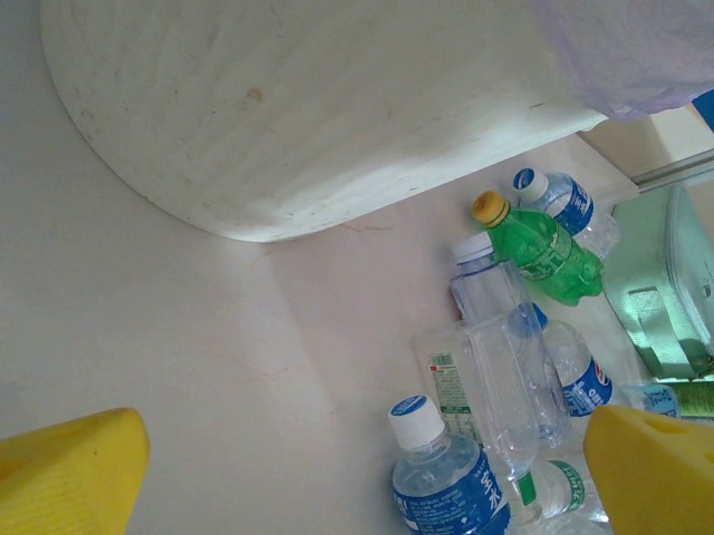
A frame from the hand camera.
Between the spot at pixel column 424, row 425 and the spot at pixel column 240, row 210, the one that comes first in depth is the spot at pixel column 240, row 210.
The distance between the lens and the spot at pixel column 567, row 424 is 0.357 meters.
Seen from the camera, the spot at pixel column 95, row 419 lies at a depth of 0.085 meters.
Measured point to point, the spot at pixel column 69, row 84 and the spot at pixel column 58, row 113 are 0.029 meters apart.
